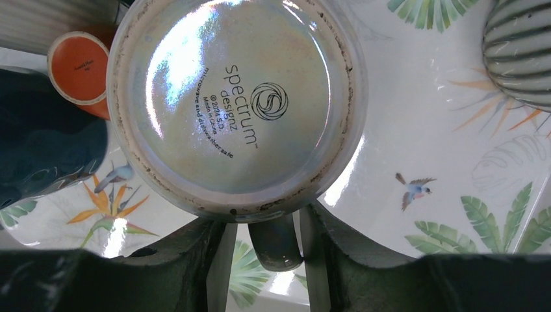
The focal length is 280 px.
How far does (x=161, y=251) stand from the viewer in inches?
2.88

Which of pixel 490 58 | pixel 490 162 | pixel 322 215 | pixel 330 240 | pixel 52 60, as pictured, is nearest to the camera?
pixel 330 240

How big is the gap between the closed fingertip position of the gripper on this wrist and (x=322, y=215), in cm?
4.8

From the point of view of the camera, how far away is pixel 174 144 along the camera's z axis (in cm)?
9.2

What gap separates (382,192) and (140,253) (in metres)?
0.184

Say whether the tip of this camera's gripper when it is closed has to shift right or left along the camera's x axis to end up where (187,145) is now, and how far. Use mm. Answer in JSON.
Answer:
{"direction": "left", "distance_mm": 25}

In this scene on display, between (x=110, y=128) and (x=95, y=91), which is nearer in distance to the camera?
(x=95, y=91)

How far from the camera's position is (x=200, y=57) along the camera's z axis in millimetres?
87

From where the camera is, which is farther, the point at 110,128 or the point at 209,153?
the point at 110,128

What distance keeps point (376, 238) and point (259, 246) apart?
139mm

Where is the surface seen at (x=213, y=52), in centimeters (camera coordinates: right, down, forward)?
(-1.9, -3.3, 8.7)

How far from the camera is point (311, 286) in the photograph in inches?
4.17

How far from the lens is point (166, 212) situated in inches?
8.80

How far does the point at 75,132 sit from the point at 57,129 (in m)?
0.013

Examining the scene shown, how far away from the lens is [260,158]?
0.092 meters

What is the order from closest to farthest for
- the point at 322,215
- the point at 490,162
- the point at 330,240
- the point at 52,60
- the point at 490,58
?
the point at 330,240 → the point at 322,215 → the point at 52,60 → the point at 490,58 → the point at 490,162

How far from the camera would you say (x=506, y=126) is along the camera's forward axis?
20.4 centimetres

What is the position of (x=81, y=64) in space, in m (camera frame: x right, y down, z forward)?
(-0.104, -0.050, 0.148)

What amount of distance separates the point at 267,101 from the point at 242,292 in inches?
7.89

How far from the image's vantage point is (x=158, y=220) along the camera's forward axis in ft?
0.738

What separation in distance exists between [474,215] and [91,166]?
29.5 cm

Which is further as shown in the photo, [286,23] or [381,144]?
[381,144]

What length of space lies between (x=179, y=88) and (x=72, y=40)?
10.2cm

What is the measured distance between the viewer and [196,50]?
0.087 metres

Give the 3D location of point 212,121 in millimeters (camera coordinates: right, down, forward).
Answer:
(-20, -12, 90)

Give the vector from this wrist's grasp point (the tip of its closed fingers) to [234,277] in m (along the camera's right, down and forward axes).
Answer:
(-0.030, 0.080, 0.086)

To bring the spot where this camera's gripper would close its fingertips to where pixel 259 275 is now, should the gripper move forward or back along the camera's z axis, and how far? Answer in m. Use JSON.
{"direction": "forward", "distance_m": 0.085}
